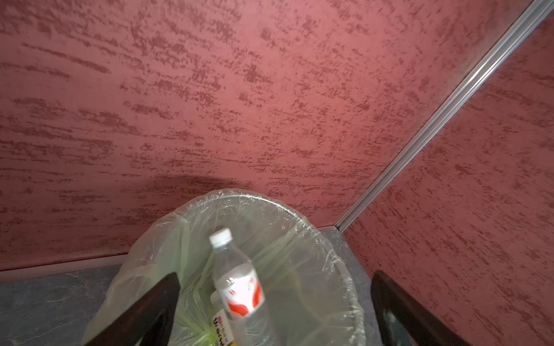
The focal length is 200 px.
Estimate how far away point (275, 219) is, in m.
0.350
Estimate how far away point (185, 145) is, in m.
0.329
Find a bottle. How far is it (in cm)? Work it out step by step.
Pixel: (233, 274)
Endpoints: (221, 299), (259, 283)
Span in pixels = √((259 - 221)² + (299 - 283)²) = 41 px
Real span ≈ 5.6 cm
Depth = focal length · real span / span in pixels = 200 · 5.6 / 41 = 27.3 cm
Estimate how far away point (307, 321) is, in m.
0.292
